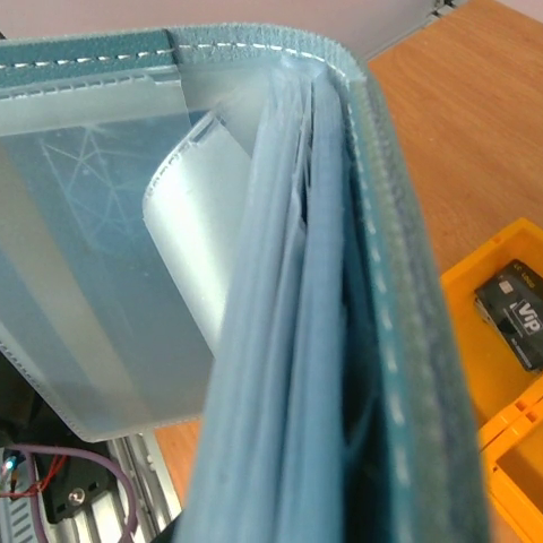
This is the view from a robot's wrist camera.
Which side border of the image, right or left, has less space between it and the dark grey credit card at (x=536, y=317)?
right
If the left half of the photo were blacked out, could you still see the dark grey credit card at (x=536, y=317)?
yes
